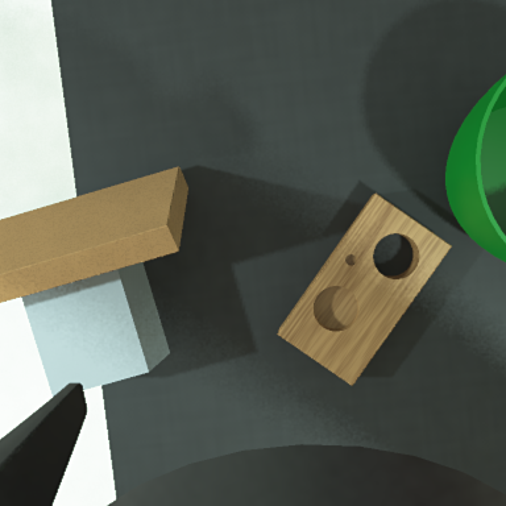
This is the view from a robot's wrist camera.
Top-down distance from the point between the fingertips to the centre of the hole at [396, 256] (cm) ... 5.5
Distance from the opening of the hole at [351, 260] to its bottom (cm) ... 0.3
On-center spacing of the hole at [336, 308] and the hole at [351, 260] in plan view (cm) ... 2.9
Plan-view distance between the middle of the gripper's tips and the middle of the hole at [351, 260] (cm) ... 3.2
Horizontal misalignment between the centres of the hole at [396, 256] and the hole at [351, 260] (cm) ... 2.5
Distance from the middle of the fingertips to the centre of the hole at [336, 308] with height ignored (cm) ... 1.8
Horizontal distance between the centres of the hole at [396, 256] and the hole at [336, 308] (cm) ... 4.4
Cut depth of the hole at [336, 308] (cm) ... 0.8
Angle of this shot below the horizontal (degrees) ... 83
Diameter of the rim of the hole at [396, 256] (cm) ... 2.6
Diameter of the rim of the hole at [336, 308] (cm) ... 2.6
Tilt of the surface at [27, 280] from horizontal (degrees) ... 29
